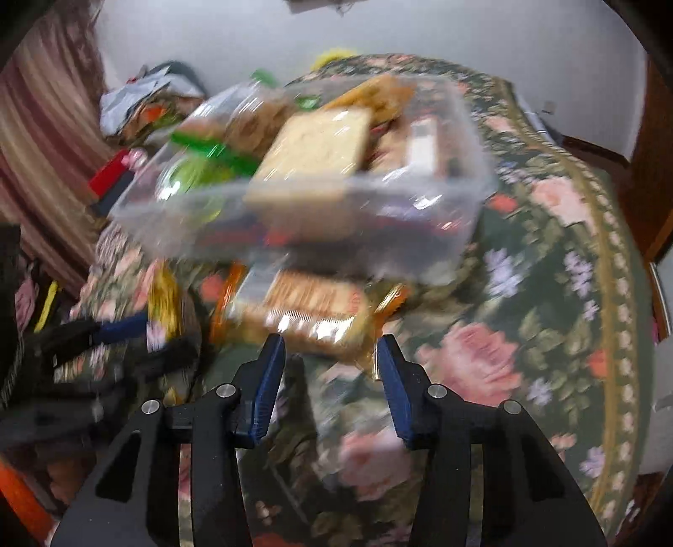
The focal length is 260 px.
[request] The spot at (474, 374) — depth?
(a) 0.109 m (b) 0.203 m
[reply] (a)
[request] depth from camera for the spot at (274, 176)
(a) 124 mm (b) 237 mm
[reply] (a)
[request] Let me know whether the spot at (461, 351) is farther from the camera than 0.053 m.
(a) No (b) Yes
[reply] (b)
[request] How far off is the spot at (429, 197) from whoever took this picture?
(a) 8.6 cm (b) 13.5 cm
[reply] (a)
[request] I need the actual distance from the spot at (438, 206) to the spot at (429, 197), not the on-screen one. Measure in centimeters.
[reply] 0.6 cm.
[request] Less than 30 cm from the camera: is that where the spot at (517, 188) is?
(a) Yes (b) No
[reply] (a)
